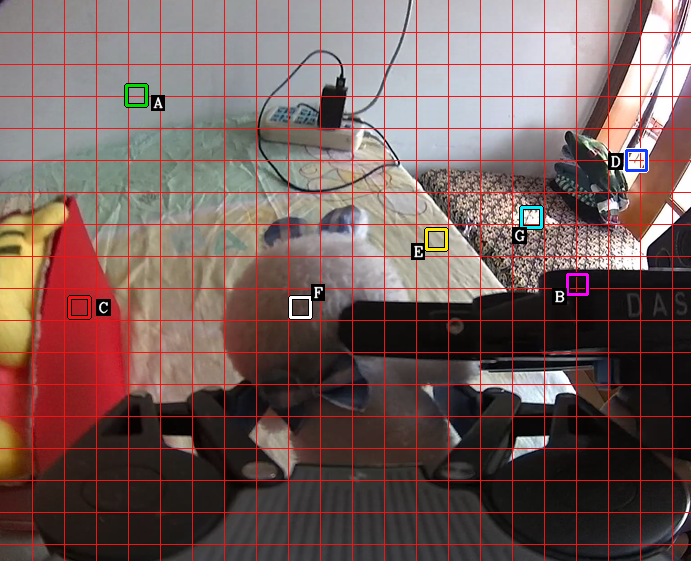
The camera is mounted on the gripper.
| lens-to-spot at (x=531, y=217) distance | 0.752 metres |
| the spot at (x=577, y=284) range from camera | 0.064 metres |
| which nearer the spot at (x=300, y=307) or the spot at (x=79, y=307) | The spot at (x=300, y=307) |
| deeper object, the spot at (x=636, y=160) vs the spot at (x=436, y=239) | The spot at (x=636, y=160) |
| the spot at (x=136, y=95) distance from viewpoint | 0.450 metres |
